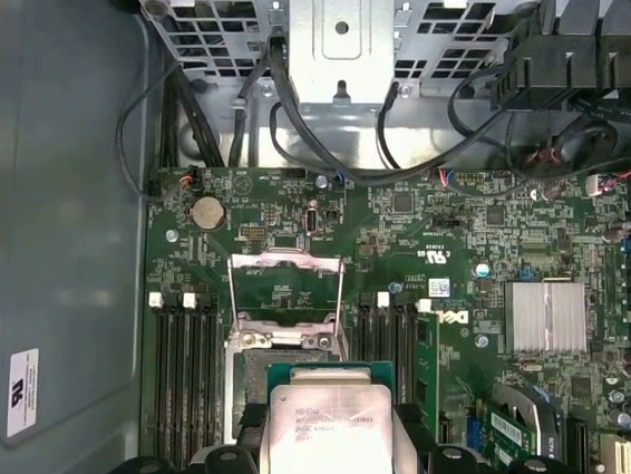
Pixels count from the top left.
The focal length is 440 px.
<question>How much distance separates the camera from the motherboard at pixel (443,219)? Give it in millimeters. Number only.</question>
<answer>273</answer>
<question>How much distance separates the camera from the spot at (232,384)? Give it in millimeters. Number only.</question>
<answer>267</answer>
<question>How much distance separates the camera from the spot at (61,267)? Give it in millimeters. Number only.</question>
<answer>188</answer>
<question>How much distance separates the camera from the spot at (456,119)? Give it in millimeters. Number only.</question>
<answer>272</answer>
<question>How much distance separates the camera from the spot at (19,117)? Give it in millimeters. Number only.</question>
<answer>153</answer>
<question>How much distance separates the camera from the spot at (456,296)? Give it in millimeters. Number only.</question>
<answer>275</answer>
